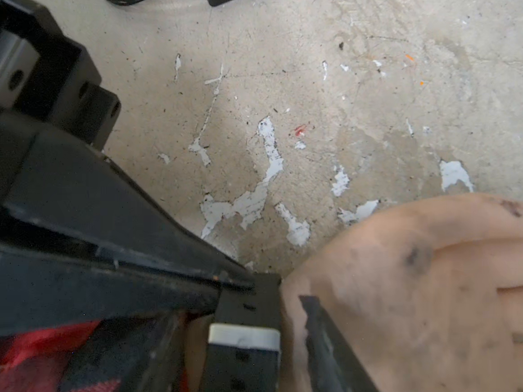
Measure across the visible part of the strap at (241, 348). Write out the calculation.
Real size ≈ 2.2 cm
Edges: (206, 347), (281, 351)
Size in the image = √((281 − 206)² + (351 − 347)²) = 75 px
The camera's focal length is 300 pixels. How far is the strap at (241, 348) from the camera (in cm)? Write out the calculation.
Distance = focal length × real size ÷ size in the image = 300 × 2.2 ÷ 75 = 8.8 cm
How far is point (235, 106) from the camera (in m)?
0.179
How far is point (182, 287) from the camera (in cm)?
9.5
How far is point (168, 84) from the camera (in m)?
0.183
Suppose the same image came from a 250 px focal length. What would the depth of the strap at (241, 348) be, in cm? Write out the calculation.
Distance = focal length × real size ÷ size in the image = 250 × 2.2 ÷ 75 = 7.3 cm
